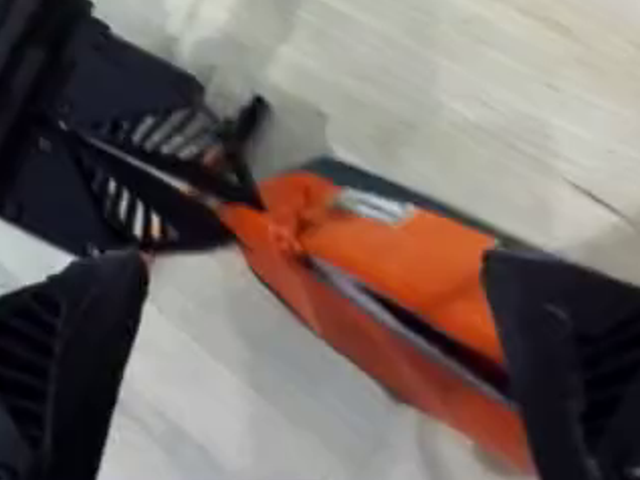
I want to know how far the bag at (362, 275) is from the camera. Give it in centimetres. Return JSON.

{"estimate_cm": 28.0}

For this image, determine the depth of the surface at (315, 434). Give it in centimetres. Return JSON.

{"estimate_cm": 39.0}

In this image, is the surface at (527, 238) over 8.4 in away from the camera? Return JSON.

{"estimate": true}

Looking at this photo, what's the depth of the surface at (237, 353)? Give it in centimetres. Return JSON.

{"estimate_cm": 40.7}

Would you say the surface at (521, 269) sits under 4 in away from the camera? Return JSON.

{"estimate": false}

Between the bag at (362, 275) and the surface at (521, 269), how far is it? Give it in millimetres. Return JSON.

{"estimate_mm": 118}

